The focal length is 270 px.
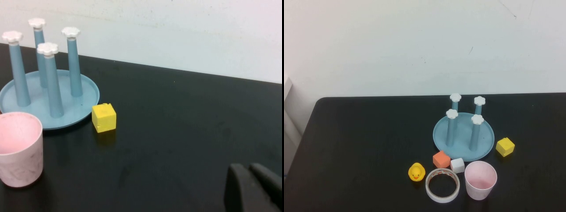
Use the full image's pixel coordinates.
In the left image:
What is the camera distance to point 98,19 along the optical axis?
516 mm

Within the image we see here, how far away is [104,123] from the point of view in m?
0.38

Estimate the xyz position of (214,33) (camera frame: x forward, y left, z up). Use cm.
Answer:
(50.4, -14.5, 14.2)

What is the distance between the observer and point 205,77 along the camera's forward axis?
52.9 centimetres

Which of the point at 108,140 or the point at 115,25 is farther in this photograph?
the point at 115,25

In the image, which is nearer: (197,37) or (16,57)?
(16,57)

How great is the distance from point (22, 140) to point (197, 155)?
8.96 inches

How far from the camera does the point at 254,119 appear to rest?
0.44m

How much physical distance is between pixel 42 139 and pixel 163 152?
16.1 centimetres

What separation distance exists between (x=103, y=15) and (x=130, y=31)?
60 mm

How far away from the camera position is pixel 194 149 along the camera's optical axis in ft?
1.24

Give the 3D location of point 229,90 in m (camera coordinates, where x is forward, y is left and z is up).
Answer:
(0.503, -0.172, 0.036)

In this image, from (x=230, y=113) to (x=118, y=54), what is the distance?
252 mm

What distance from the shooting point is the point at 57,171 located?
0.33 metres

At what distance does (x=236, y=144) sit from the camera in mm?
397

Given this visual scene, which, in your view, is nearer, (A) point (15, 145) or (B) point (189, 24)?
(A) point (15, 145)

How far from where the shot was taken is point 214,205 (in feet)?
1.04

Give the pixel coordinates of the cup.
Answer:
(18, 148)
